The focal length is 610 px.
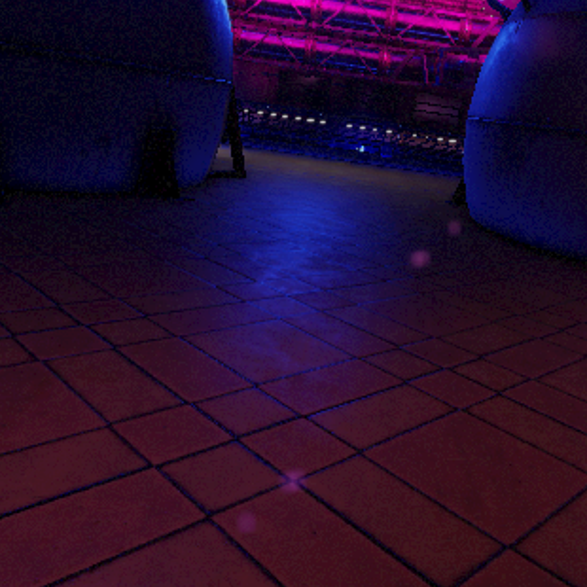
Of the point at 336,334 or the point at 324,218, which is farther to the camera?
the point at 324,218

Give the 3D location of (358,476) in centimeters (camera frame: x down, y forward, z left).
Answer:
(88, 279, -32)

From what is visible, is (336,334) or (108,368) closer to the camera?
(108,368)

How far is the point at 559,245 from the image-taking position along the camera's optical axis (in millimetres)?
8733

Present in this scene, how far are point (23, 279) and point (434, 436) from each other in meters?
3.57

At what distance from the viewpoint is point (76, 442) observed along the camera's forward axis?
2.91 metres

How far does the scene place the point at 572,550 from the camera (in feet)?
7.74

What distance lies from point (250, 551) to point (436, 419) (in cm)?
155

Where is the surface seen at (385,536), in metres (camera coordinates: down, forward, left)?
(1.01, 2.38, -0.38)

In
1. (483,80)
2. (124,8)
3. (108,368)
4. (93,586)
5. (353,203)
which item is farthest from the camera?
(353,203)

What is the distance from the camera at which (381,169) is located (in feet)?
60.9

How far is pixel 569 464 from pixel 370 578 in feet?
4.88

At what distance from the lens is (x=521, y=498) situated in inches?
106

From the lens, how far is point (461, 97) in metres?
45.5

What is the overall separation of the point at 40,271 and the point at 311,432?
3.22m

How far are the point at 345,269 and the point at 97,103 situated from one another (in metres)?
4.25

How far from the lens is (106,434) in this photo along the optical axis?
2.99m

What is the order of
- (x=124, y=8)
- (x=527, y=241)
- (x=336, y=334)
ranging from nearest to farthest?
1. (x=336, y=334)
2. (x=124, y=8)
3. (x=527, y=241)

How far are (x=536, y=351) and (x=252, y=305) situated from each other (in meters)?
2.34

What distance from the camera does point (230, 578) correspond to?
2118 millimetres

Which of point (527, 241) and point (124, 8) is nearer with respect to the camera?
point (124, 8)

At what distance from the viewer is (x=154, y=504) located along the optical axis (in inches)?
98.3

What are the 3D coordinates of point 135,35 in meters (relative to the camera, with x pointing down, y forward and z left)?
(-3.31, 8.61, 1.98)
